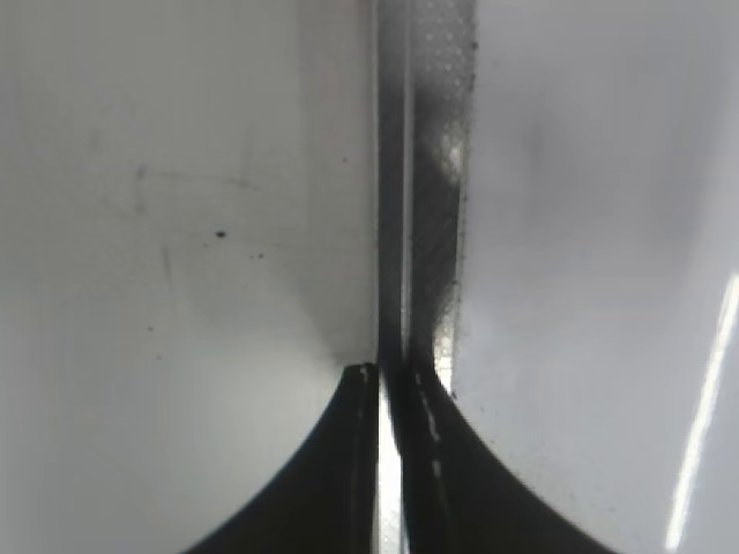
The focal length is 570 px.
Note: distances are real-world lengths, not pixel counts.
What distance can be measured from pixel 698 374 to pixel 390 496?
3.10 inches

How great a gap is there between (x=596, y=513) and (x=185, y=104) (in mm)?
140

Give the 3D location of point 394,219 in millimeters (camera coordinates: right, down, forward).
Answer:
(5, -8, 117)

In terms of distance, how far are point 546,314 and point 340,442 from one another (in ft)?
0.198

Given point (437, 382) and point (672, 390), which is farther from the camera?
point (672, 390)

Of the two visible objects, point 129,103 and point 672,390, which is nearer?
point 129,103

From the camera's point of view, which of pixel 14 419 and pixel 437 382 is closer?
pixel 437 382

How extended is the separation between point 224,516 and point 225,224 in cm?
7.9

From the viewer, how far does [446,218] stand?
0.117 m

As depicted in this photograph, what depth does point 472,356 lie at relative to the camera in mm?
129

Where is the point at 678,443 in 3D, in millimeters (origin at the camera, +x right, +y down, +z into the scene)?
(76, 46, 142)

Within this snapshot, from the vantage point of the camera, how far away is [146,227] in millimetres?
118

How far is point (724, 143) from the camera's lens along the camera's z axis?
0.112 metres

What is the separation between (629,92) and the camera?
107 mm

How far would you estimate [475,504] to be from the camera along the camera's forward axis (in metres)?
0.071

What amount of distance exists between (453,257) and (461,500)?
0.057m

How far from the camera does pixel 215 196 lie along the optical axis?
4.55 inches

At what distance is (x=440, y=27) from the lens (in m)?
0.103

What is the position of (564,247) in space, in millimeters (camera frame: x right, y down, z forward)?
(41, -2, 120)

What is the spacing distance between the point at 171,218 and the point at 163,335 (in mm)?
28

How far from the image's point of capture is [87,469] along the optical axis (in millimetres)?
140
